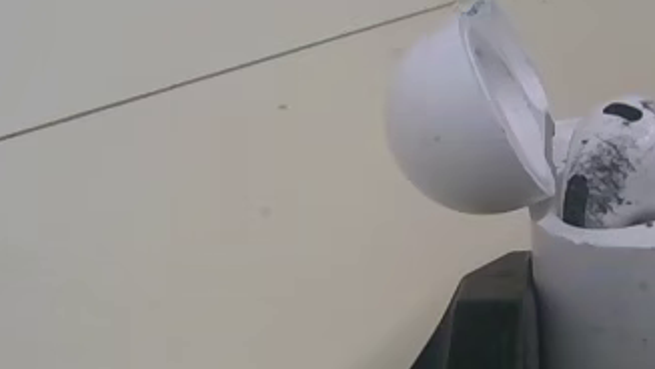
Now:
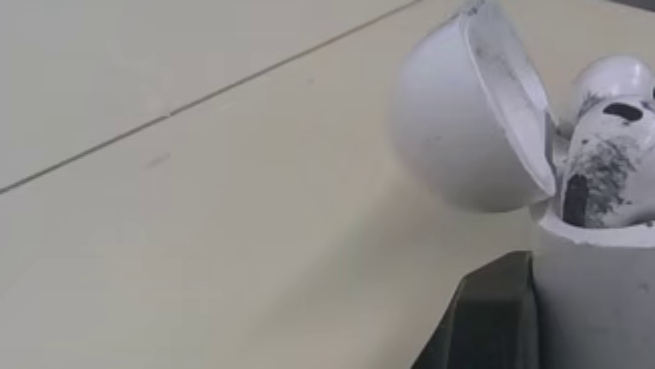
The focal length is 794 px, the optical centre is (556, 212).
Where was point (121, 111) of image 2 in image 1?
[357, 6]
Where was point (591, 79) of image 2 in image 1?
moved
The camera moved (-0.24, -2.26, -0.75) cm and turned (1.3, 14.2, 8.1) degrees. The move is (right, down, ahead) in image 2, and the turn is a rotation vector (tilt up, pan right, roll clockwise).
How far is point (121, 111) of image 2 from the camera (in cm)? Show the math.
Same point in image 1: (357, 6)
Lens distortion: small
Without the rotation = (357, 6) rotated by (-1.3, -14.2, -8.1) degrees = (101, 52)
Shift in y = 52 - 111 = -59 px
Pixels from centre = 52 - 212 = -160 px
Depth = (focal length * move down - pixels from centre * move ahead) / shift = (794 * (-2.26) - (-160) * (-0.75)) / (-59) = (-1794.44 - 120) / (-59) = -1914.44 / (-59) = 32.4 cm
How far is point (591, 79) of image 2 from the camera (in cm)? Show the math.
Same point in image 1: it moved, so can't triangulate
Estimated depth ≈ 8.7 cm
